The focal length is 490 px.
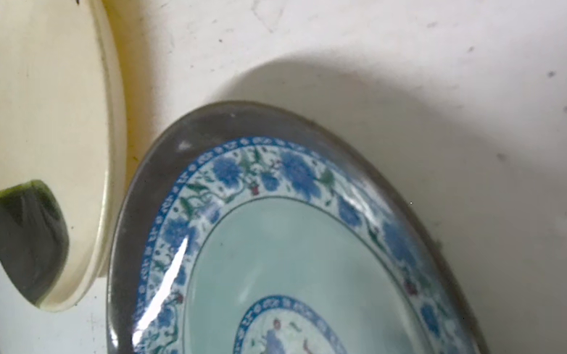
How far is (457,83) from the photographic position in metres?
0.096

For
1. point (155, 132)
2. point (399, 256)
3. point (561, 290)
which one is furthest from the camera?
point (155, 132)

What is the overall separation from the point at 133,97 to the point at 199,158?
62 mm

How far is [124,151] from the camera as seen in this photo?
0.187 meters

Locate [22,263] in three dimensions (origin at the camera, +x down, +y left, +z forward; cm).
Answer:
(3.7, 11.5, 26.0)

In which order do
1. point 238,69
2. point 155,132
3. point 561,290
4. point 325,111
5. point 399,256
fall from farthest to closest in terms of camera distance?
1. point 155,132
2. point 238,69
3. point 325,111
4. point 399,256
5. point 561,290

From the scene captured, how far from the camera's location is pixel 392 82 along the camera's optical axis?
108mm

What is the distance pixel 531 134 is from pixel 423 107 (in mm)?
25

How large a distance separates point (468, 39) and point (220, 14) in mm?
85

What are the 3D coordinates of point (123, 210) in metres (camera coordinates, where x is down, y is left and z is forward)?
(0.010, 0.048, 0.170)

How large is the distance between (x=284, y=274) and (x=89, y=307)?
0.142m

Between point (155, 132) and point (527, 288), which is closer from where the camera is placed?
point (527, 288)

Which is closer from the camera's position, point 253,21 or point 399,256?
point 399,256

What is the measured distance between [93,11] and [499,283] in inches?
5.93

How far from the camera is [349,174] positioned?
104 millimetres

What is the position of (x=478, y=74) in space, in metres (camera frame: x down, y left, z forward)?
(-0.019, -0.039, 0.092)

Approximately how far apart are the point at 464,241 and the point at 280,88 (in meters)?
0.066

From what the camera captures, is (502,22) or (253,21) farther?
(253,21)

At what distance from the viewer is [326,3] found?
0.121 m

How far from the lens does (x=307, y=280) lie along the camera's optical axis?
13.3cm

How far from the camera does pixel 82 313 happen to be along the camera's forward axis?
257 millimetres

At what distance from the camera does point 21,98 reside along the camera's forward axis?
27.6 centimetres

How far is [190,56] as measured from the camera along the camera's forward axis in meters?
0.169
